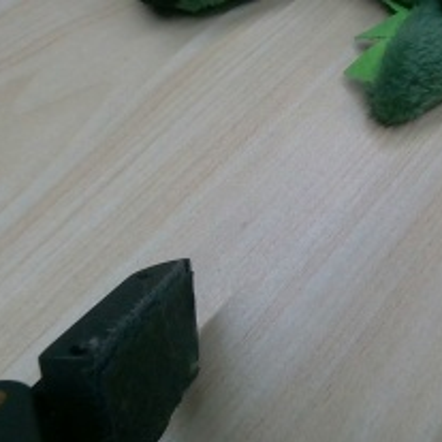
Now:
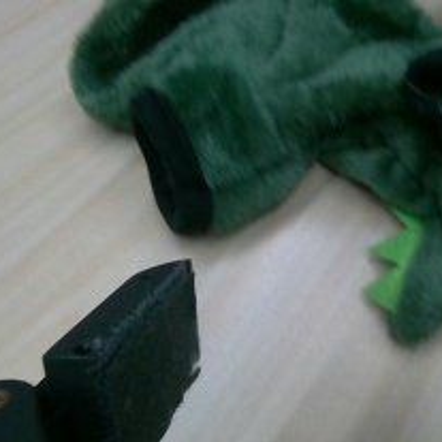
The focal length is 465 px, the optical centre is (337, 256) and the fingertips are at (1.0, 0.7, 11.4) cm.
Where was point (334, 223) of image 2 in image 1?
[322, 15]
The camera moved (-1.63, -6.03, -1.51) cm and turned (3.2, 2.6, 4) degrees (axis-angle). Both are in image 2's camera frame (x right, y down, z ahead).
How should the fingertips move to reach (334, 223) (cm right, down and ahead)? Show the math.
Match in image 1: (322, 15)
Lens distortion: small
Without the rotation = (322, 15) rotated by (-3.2, -2.6, -4) degrees = (286, 49)
Shift in y = 49 - 223 = -174 px
Pixels from centre = 49 - 256 = -207 px
Depth = (focal length · move down - pixels from centre · move ahead) / shift = (465 · (-6.03) - (-207) · (-1.51)) / (-174) = (-2803.95 - 312.57) / (-174) = -3116.52 / (-174) = 17.9 cm
Right of the camera = (x - centre x) · depth / focal length = (334 - 337) · 17.9 / 465 = -0.1 cm
Down from the camera = (y - centre y) · depth / focal length = (223 - 256) · 17.9 / 465 = -1.3 cm
From the fingertips = (right, down, depth) - fingertips = (-0.1, -1.3, 17.9) - (1.0, 0.7, 11.4) = (-1.1, -2.0, 6.5) cm
If I closed now, would that point be between the fingertips? no
